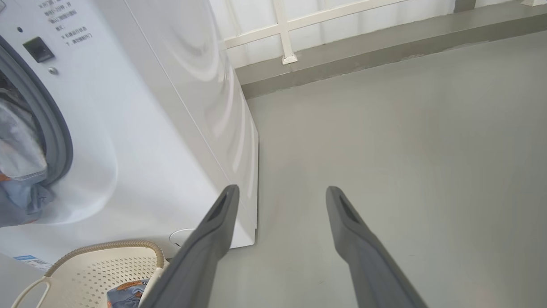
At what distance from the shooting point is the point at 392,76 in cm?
85.5

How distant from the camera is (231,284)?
17.45 inches

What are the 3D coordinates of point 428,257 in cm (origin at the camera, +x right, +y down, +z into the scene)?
(27.3, 18.3, 38.0)

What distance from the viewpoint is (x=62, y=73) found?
234 mm

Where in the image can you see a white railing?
(284, 31)

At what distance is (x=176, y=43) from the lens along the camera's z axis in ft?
1.031

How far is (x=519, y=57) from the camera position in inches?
28.60

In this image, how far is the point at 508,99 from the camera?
1.967ft

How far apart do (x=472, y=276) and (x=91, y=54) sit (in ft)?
1.945

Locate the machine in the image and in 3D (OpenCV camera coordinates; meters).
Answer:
(167, 106), at (-0.125, -0.056, 0.265)

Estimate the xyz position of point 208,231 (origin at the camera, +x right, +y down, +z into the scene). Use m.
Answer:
(-0.023, 0.027, 0.077)

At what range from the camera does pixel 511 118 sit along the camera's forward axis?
0.546 meters

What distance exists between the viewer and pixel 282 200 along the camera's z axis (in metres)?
0.560

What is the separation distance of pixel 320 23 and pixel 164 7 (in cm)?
90.0

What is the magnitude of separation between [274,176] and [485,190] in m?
0.473

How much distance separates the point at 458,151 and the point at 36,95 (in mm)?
777

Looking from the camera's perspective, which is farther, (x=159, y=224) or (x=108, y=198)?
(x=159, y=224)

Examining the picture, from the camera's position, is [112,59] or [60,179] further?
[60,179]

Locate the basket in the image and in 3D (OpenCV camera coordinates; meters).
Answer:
[91, 263], at (-0.382, 0.229, 0.453)

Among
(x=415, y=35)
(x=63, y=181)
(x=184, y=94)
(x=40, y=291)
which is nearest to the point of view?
(x=184, y=94)
